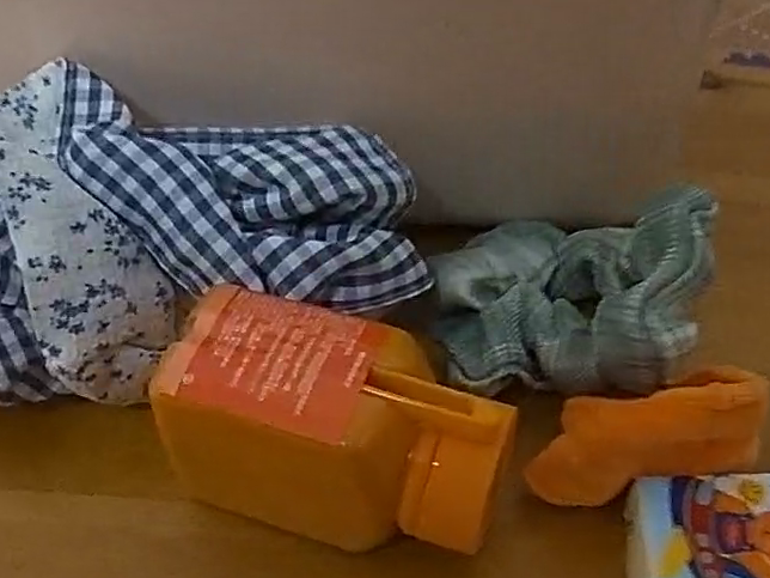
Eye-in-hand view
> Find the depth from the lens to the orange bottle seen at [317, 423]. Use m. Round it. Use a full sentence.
From where the picture was taken, the orange bottle seen at [317, 423] is about 0.19 metres away.
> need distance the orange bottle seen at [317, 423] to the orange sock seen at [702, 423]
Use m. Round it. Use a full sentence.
As the crow flies, the orange bottle seen at [317, 423] to the orange sock seen at [702, 423] is 0.09 metres.
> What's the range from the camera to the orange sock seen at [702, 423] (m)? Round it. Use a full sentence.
The orange sock seen at [702, 423] is at a depth of 0.19 metres.
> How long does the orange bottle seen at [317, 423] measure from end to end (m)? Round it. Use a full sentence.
Measured along its longest side, the orange bottle seen at [317, 423] is about 0.08 metres.
